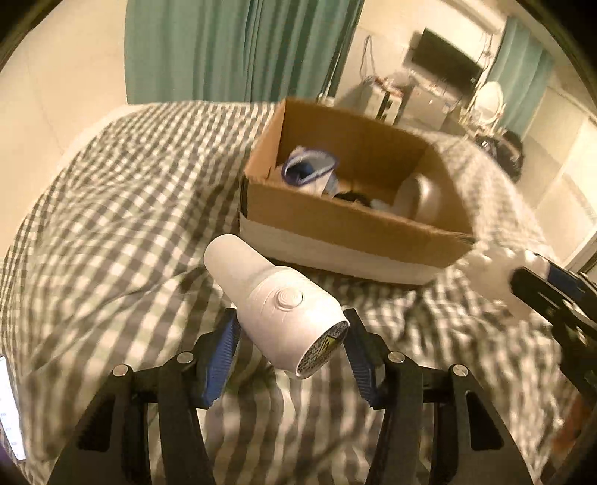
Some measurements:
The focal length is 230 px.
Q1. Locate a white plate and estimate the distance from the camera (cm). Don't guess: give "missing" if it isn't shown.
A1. missing

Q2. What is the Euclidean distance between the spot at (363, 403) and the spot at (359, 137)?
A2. About 30.7 centimetres apart.

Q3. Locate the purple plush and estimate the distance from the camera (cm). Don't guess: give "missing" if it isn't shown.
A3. missing

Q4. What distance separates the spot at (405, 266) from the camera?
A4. That's 19.4 centimetres.

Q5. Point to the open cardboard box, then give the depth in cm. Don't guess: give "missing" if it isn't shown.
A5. (347, 231), 16.9 centimetres

